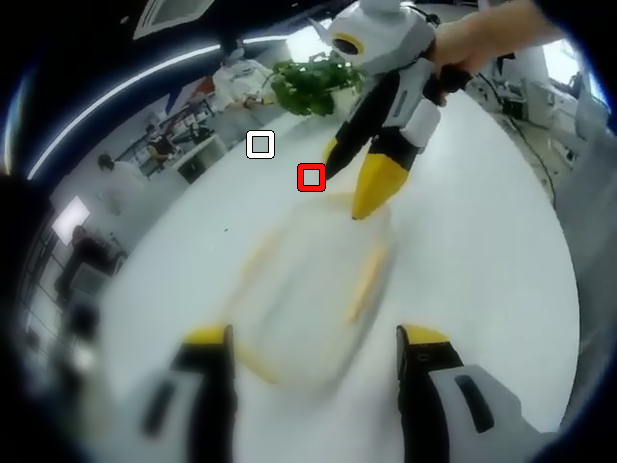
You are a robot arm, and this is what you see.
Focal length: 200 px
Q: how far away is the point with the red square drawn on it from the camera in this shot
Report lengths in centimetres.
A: 41.5 cm or so.
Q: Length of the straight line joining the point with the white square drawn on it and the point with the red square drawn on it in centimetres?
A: I get 53.1 cm.
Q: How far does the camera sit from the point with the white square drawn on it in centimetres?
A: Roughly 81.4 cm.
